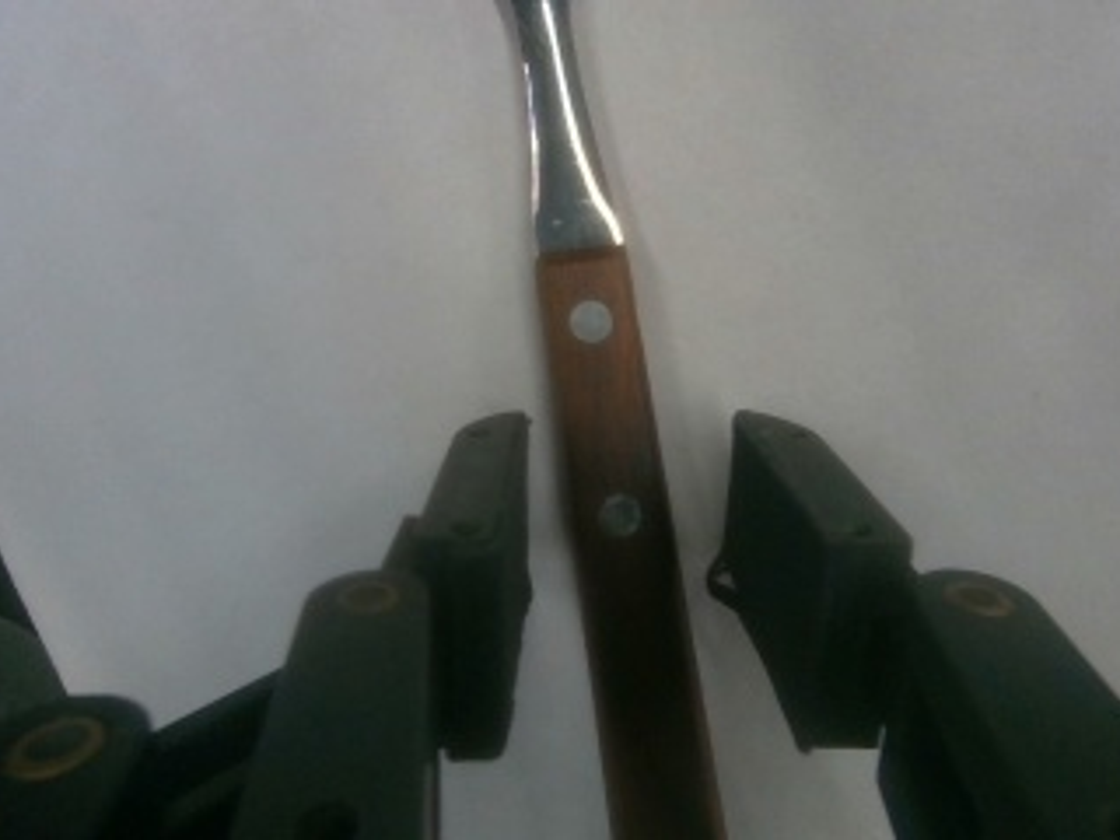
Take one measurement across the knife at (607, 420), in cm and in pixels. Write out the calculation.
Actual size ~ 1.3 cm
Edges: (562, 428), (652, 413)
Apparent size = sqrt((652 - 562)**2 + (428 - 413)**2) = 91 px
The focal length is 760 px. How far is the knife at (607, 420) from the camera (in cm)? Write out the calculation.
Distance from the camera = focal length * actual size / apparent size = 760 * 1.3 / 91 = 10.9 cm
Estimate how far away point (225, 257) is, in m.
0.12
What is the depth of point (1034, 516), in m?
0.11
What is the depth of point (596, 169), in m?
0.11
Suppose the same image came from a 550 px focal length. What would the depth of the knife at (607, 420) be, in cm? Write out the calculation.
Distance from the camera = focal length * actual size / apparent size = 550 * 1.3 / 91 = 7.9 cm
